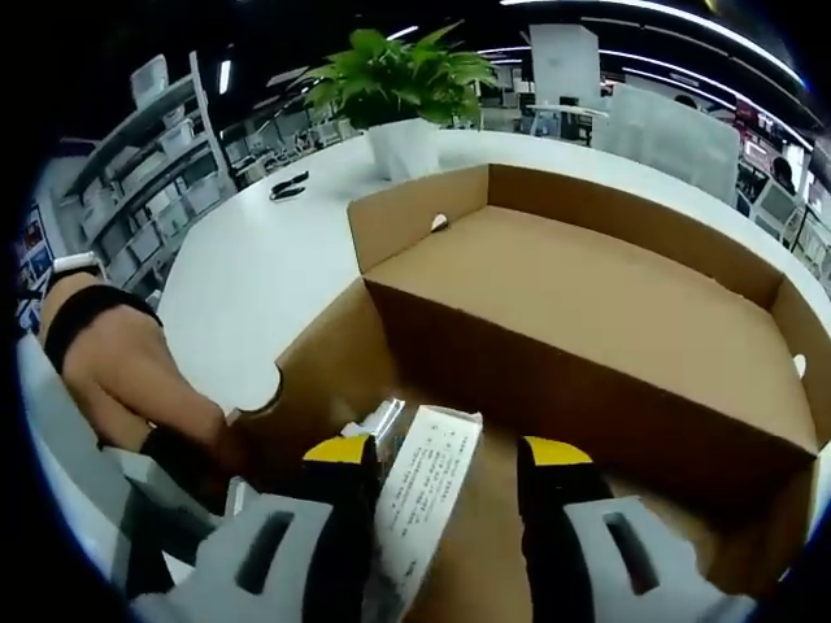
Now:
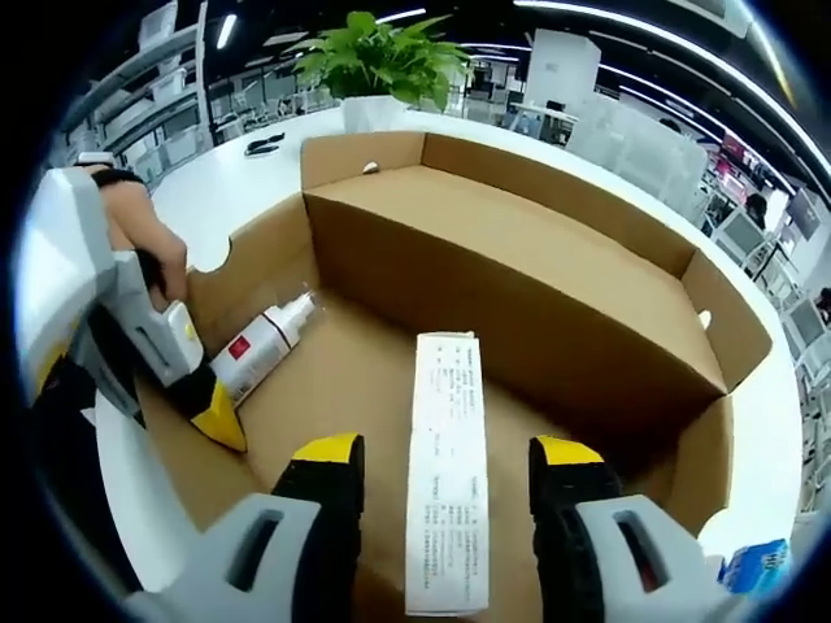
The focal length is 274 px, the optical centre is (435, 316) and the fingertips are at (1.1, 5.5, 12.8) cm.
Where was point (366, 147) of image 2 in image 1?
[429, 199]
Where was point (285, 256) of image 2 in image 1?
[353, 358]
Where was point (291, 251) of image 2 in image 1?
[360, 350]
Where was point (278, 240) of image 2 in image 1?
[341, 346]
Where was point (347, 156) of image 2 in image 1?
[409, 214]
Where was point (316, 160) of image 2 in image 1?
[371, 230]
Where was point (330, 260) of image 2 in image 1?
[409, 350]
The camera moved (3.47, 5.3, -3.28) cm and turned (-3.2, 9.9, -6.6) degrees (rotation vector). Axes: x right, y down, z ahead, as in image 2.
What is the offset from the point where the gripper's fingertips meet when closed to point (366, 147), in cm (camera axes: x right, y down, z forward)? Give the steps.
Same point in image 1: (429, 199)
Lens distortion: too large to triangulate
Depth ≈ 19.2 cm
Right of the camera ≈ -5.7 cm
Down from the camera ≈ -14.2 cm
Offset = (right, down, depth) - fingertips = (-5.7, -14.2, 19.2) - (1.1, 5.5, 12.8) = (-6.8, -19.7, 6.4) cm
Between the fingers? no
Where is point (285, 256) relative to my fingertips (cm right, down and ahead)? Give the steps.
Same point in image 1: (353, 358)
Lens distortion: too large to triangulate
Depth ≈ 16.8 cm
Right of the camera ≈ -10.6 cm
Down from the camera ≈ -4.2 cm
Offset = (right, down, depth) - fingertips = (-10.6, -4.2, 16.8) - (1.1, 5.5, 12.8) = (-11.7, -9.7, 4.0) cm
Between the fingers? no
